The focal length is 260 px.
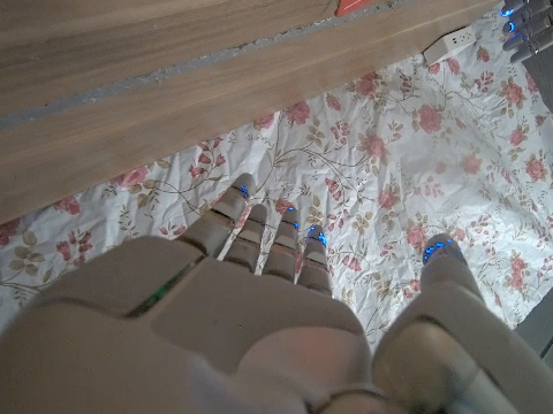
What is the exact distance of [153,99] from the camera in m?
0.324

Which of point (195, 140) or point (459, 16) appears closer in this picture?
point (195, 140)

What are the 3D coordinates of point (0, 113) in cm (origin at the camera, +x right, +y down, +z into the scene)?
(-22.5, -7.1, 23.9)

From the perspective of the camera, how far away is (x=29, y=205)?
0.428 meters

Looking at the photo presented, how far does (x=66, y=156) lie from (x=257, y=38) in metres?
0.273

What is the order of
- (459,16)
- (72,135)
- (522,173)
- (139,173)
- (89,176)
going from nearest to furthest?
(72,135)
(89,176)
(139,173)
(459,16)
(522,173)

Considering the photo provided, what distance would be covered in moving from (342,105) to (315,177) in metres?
0.193

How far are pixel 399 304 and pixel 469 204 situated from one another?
1.081 ft

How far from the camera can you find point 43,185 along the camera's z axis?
39.4cm

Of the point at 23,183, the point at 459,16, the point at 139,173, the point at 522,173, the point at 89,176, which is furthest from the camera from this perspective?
the point at 522,173

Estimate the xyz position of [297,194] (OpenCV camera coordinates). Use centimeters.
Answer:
(5.2, -2.5, 58.9)

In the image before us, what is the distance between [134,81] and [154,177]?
27.3 cm

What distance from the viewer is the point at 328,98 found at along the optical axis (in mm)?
638

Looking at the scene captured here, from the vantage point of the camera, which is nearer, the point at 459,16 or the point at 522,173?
the point at 459,16

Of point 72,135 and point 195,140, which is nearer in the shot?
point 72,135

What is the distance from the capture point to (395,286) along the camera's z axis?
61.5 cm

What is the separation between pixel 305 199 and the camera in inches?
23.22

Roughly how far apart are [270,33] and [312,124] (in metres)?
0.321

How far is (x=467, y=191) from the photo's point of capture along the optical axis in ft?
2.178

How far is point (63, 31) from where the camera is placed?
19.7 centimetres

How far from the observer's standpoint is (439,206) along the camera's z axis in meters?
0.647

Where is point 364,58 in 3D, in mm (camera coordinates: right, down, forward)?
(193, -297, 549)

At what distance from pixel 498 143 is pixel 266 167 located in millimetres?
734
